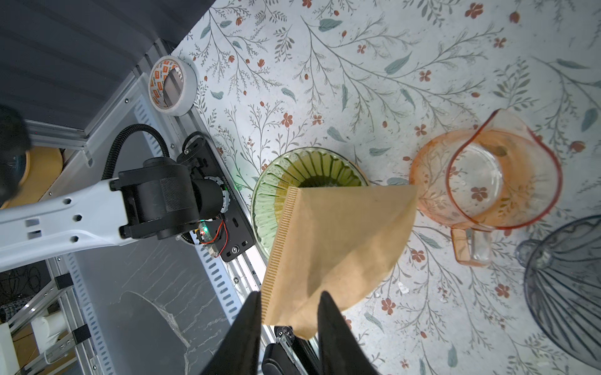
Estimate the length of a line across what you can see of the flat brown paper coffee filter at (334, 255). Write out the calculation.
Actual span ≈ 8.6 cm
Endpoints: (274, 240), (391, 271)
Span in the image = √((391 - 274)² + (271 - 240)²) = 121 px
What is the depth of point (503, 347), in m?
0.24
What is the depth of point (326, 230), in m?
0.14
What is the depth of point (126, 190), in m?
0.22
